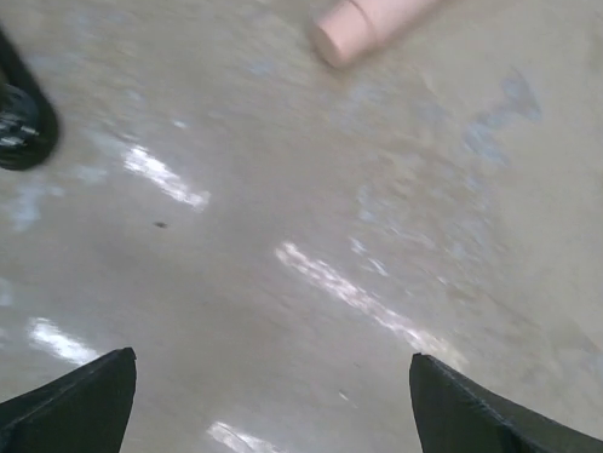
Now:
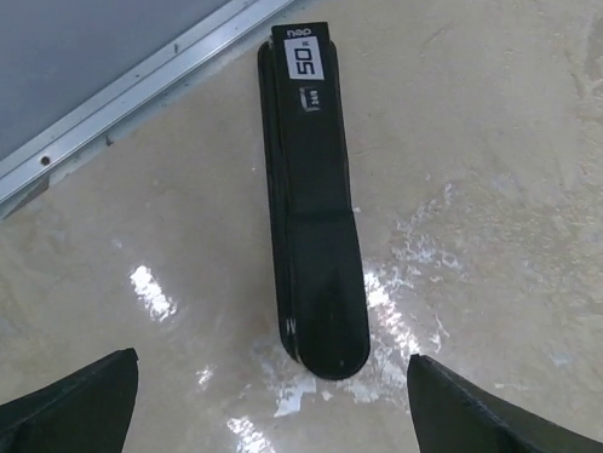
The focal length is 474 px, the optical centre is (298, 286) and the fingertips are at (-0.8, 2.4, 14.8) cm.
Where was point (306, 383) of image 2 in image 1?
[32, 188]
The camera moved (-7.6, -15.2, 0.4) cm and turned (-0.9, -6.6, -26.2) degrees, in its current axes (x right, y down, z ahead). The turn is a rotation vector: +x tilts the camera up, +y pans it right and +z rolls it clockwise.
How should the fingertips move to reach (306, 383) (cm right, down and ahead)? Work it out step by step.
In image 1: (32, 188)
Lens distortion: small
Without the rotation = (32, 188) rotated by (0.9, 6.6, 26.2) degrees = (164, 94)
Disparity in y = 94 − 383 = -289 px
Pixels from centre = 94 − 286 = -192 px
Depth = (focal length × move down − pixels from centre × move ahead) / disparity = (474 × (-15.2) − (-192) × 0.4) / (-289) = (-7204.8 − (-76.8)) / (-289) = -7128 / (-289) = 24.7 cm
Right of the camera = (x − centre x) × depth / focal length = (306 − 298) × 24.7 / 474 = 0.4 cm
Down from the camera = (y − centre y) × depth / focal length = (383 − 286) × 24.7 / 474 = 5.1 cm
Offset = (right, down, depth) − fingertips = (0.4, 5.1, 24.7) − (-0.8, 2.4, 14.8) = (1.2, 2.7, 9.9) cm
Would closing now pinch that exact spot? no
